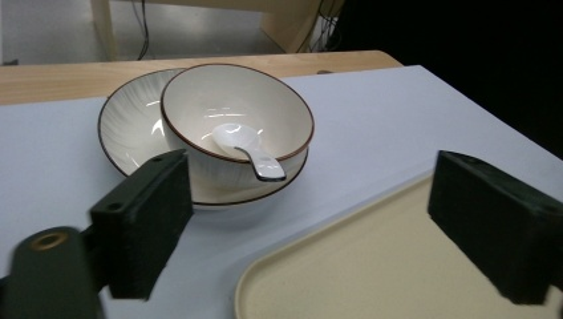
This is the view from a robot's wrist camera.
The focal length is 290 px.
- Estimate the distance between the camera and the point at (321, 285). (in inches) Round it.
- 8 inches
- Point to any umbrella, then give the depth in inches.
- can't see any umbrella
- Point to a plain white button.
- plain white button not visible
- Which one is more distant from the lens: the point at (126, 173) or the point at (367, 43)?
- the point at (367, 43)
